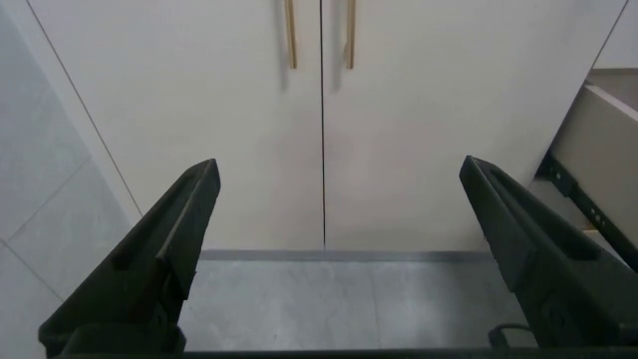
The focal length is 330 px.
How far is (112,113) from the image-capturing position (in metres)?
0.568

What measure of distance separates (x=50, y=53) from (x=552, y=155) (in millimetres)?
879

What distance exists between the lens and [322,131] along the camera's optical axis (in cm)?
58.8

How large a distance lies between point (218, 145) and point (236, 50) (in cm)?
18.5

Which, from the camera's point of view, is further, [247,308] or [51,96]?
[247,308]

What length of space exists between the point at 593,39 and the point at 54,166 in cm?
87.1

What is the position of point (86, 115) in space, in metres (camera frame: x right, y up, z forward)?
(-0.409, 0.121, 0.571)

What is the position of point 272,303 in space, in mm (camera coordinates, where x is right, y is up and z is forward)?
(-117, -310, 844)

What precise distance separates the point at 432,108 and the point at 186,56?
405 millimetres

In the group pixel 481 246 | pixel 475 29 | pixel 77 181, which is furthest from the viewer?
pixel 481 246

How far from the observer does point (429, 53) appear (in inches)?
19.35

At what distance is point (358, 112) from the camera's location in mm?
562

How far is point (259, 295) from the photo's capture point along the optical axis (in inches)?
33.91

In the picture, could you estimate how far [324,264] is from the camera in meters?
0.923

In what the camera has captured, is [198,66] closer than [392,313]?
Yes

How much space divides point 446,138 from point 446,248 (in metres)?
0.333

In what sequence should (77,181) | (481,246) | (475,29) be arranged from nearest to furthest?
1. (475,29)
2. (77,181)
3. (481,246)

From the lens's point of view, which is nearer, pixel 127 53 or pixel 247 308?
pixel 127 53

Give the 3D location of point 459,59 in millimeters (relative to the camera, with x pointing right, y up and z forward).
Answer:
(216, 190, 496)

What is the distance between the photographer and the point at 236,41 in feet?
1.595

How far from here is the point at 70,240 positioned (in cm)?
58.1

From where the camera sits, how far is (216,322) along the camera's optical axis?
2.644ft

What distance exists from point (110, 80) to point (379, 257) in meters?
0.751
